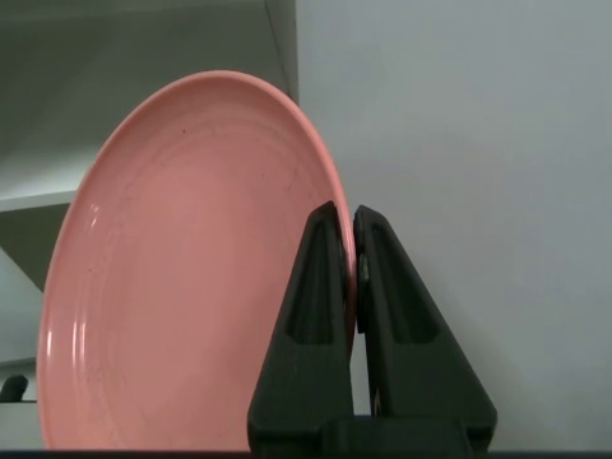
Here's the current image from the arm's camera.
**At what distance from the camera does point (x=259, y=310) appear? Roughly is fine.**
It's roughly 15 centimetres from the lens.

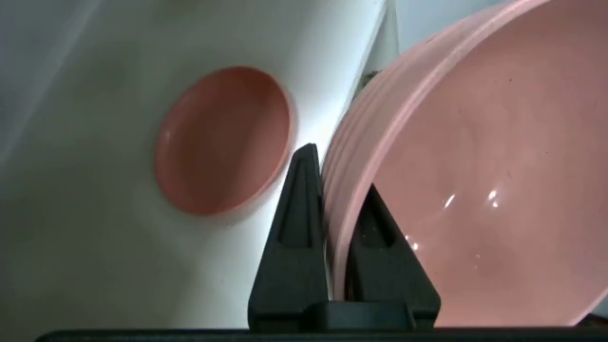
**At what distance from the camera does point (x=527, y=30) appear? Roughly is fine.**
It's roughly 11 centimetres from the lens.

